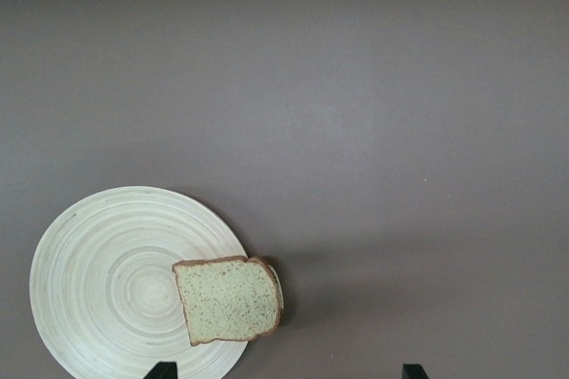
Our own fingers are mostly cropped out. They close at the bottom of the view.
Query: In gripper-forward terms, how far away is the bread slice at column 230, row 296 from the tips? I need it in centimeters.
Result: About 31.7 centimeters.
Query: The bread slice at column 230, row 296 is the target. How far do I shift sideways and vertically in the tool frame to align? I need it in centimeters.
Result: 9.9 centimeters to the left, 5.3 centimeters down.
